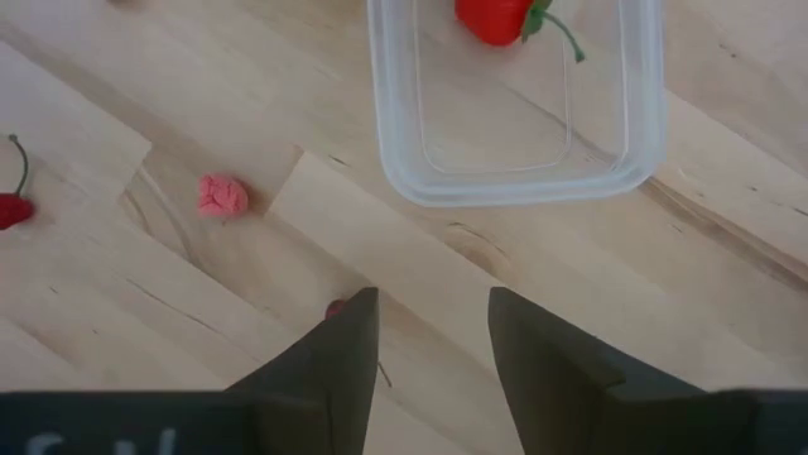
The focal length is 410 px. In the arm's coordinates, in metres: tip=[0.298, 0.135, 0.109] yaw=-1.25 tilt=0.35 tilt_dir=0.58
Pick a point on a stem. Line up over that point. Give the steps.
Stem: pixel (23, 153)
Going straight down, the gripper lands at: (440, 257)
Error right in the image ≈ -0.250 m
Error up in the image ≈ 0.060 m
Image right, in the arm's axes = (cos(yaw), sin(yaw)) = (cos(-1.25), sin(-1.25)) = (0.315, -0.949)
Image up, in the arm's axes = (-sin(yaw), cos(yaw)) = (0.949, 0.315)
Move = error right × image right + error up × image up = -0.250 × (0.315, -0.949) + 0.060 × (0.949, 0.315) = (-0.022, 0.256) m
Goal = tip + move = (0.298, 0.135) + (-0.022, 0.256) = (0.276, 0.391) m
Distance to move = √((-0.022)² + 0.256²) = 0.257 m
Lined up to begin with (within 0.02 m)? 0.257 ≥ 0.02, so no
